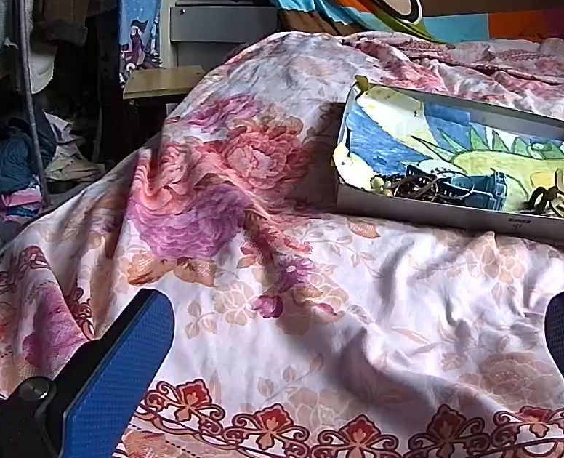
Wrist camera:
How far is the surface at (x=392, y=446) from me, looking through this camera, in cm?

22.1 centimeters

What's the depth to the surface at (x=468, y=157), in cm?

52.0 centimeters

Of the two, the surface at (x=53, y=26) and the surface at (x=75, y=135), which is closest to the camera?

The surface at (x=53, y=26)

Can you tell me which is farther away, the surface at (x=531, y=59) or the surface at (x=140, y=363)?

The surface at (x=531, y=59)

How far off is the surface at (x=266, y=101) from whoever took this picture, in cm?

62.0 centimeters

